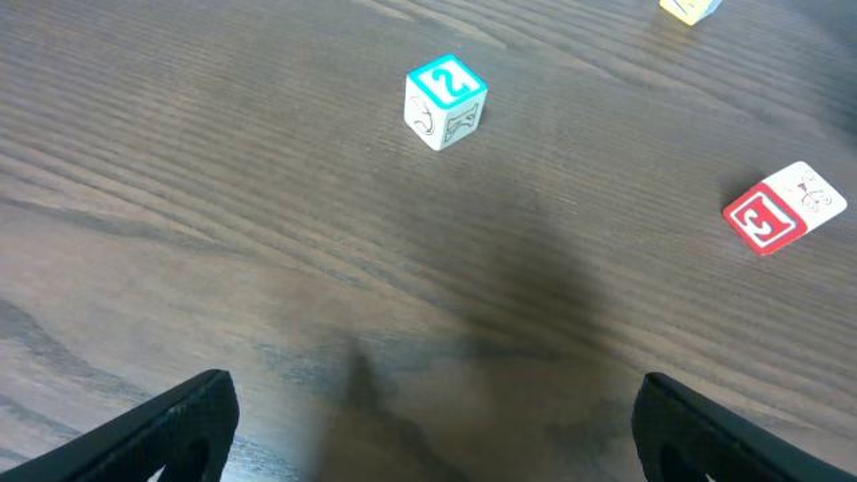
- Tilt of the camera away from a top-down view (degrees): 28°
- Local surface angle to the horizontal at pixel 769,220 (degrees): 89°
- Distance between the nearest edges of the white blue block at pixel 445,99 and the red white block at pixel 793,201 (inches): 5.3 inches
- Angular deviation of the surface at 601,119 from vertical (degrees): 90°
